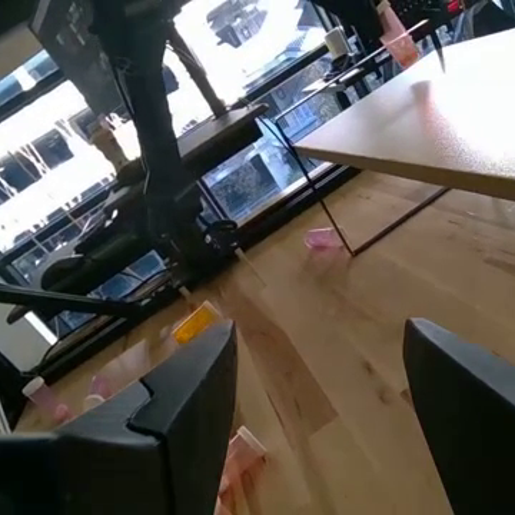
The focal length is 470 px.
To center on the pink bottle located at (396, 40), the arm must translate right.
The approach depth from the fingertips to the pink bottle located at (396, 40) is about 15.9 in.
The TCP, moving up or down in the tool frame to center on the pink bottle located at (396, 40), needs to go 3.8 in up.
